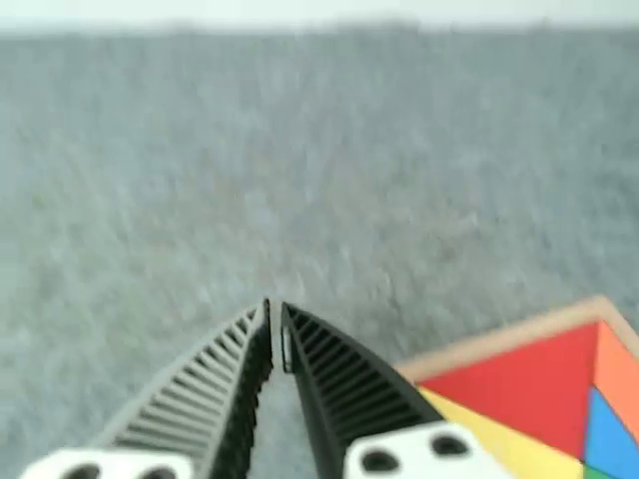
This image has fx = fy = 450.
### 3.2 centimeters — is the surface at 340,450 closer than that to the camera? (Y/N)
N.

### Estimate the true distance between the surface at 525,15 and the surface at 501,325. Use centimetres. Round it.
31 centimeters.

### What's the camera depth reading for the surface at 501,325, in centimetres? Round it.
22 centimeters.

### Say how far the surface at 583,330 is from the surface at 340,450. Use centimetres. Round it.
18 centimeters.

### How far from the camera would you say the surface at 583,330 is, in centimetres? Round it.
21 centimeters.

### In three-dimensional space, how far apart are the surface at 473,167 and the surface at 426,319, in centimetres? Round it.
11 centimeters.

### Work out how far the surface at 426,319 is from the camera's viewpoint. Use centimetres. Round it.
22 centimeters.

